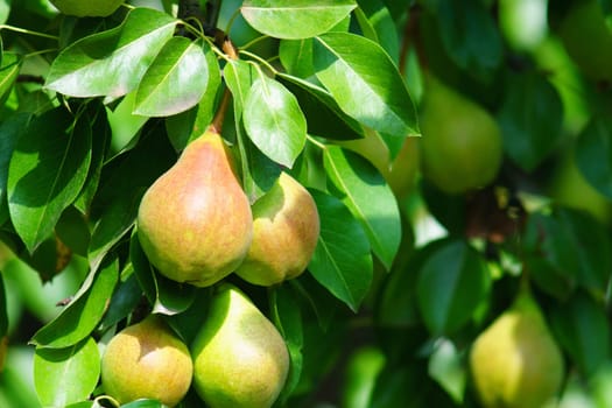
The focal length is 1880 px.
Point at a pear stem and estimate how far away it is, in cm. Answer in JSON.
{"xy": [220, 112], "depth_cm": 111.7}
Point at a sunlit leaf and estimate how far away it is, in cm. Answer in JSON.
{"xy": [112, 56], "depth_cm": 109.9}
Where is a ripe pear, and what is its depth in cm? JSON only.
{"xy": [196, 216], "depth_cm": 104.1}
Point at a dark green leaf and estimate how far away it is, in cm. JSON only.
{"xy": [47, 173], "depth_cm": 114.0}
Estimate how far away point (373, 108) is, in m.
1.13
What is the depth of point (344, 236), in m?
1.20
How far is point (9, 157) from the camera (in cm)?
115.4
